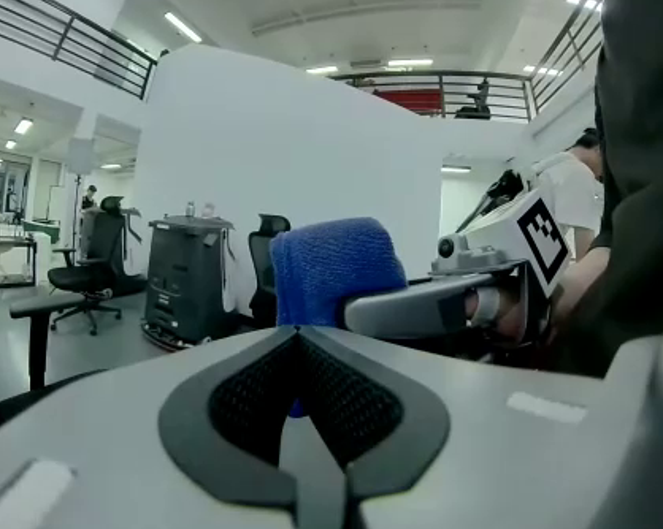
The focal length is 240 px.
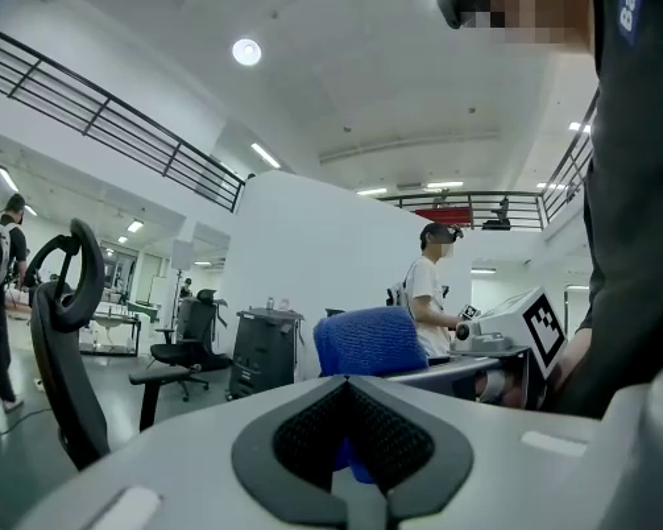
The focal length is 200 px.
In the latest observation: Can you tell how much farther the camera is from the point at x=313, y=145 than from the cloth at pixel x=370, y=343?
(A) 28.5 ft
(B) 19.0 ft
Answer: B
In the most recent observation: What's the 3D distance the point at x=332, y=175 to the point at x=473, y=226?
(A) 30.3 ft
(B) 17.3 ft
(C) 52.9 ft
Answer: B
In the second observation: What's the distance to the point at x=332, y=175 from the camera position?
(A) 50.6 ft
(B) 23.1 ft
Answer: B
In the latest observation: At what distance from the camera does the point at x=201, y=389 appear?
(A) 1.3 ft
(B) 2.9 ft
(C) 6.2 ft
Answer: C
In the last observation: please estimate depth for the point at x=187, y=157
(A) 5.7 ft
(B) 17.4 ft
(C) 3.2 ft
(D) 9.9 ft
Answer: D
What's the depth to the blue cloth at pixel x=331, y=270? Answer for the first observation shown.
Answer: 0.5 ft
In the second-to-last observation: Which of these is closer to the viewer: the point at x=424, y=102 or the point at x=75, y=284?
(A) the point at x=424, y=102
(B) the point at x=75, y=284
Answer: B
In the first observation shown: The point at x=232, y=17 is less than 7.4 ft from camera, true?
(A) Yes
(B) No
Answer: B
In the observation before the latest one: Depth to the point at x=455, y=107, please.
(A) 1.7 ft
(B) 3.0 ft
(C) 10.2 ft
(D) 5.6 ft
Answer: C
